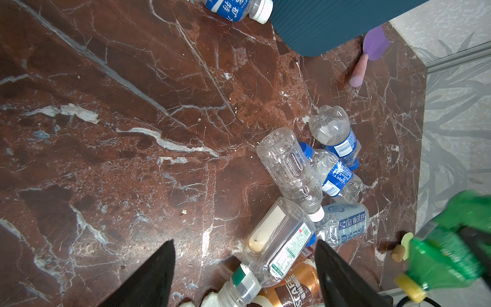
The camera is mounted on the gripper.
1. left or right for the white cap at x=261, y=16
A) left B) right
B) right
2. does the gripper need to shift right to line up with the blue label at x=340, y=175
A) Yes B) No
A) Yes
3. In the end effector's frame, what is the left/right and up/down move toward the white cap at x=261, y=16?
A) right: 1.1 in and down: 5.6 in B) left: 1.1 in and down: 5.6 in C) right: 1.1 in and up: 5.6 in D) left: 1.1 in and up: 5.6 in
C) right: 1.1 in and up: 5.6 in
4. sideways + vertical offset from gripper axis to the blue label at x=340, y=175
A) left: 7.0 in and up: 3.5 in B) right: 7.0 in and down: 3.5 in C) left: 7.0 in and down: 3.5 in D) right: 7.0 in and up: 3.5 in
B) right: 7.0 in and down: 3.5 in
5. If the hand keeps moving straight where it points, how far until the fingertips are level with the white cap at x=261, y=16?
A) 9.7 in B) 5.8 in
A) 9.7 in
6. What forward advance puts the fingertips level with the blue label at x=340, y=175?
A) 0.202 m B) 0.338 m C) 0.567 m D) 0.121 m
A) 0.202 m
